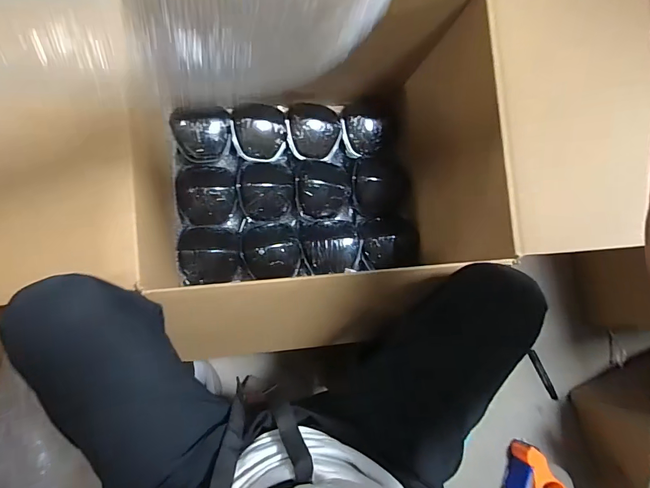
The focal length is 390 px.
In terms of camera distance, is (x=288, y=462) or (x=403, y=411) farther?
(x=403, y=411)

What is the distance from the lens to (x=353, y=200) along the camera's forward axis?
2.831ft

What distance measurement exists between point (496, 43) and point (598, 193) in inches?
10.48

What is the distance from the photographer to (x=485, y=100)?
0.627 meters

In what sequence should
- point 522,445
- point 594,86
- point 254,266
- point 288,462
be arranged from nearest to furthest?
point 288,462 → point 594,86 → point 254,266 → point 522,445

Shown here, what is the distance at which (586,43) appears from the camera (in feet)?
1.588

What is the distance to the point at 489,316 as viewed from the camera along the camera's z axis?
1.597 ft

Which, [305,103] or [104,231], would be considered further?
[305,103]

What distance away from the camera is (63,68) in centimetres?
45.3

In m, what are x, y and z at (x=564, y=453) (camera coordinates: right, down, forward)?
(0.565, 0.500, 0.945)

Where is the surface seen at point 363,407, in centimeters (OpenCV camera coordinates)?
(5.5, 24.4, 57.1)

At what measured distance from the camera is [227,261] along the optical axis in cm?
75.2

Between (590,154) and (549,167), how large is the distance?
5.4 cm

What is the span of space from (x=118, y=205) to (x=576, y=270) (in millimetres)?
1010

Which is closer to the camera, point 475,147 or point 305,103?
point 475,147

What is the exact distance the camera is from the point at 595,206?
51.9cm

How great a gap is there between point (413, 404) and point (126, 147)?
506mm

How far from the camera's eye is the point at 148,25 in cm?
58.7

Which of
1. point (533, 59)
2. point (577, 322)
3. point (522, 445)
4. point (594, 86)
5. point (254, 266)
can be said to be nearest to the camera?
point (594, 86)

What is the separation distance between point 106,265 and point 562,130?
0.597 metres

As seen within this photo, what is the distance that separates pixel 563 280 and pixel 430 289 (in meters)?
0.650

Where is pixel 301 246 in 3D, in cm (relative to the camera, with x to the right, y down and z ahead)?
(-5.3, 0.6, 80.4)

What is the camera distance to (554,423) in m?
0.956
